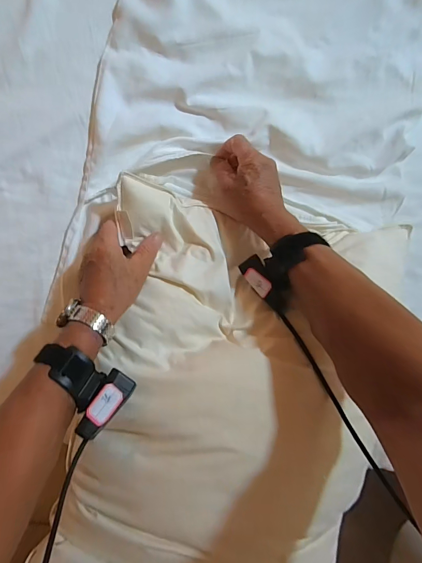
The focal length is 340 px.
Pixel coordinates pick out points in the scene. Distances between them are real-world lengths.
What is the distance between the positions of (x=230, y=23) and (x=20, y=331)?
0.560 metres

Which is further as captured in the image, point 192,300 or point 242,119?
point 242,119

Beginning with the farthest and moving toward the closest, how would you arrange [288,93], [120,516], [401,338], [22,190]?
1. [288,93]
2. [22,190]
3. [120,516]
4. [401,338]

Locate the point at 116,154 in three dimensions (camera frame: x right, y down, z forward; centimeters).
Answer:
(-14.1, -19.0, 46.4)

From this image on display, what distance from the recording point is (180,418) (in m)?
0.384

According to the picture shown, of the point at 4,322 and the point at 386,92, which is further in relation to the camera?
the point at 386,92

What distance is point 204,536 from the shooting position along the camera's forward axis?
391 mm

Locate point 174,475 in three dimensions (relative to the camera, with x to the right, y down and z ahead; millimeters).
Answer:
(-43, 200, 389)

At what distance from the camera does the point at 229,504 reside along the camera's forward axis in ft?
1.283

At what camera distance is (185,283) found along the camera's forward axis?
1.405ft

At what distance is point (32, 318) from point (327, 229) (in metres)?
0.467

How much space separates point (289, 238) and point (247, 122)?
8.73 inches

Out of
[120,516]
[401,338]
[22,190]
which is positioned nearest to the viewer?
[401,338]

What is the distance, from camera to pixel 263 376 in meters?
0.395

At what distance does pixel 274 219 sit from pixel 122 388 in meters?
0.258

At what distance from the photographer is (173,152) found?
0.465 metres

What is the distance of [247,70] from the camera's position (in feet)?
1.590

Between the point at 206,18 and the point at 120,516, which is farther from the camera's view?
the point at 206,18

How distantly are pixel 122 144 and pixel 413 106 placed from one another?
46.3cm

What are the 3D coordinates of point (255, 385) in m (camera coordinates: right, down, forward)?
(0.043, 0.106, 0.391)

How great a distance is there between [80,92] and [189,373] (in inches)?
16.48

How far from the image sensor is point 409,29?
1.746 ft

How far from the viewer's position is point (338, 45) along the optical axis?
0.516m
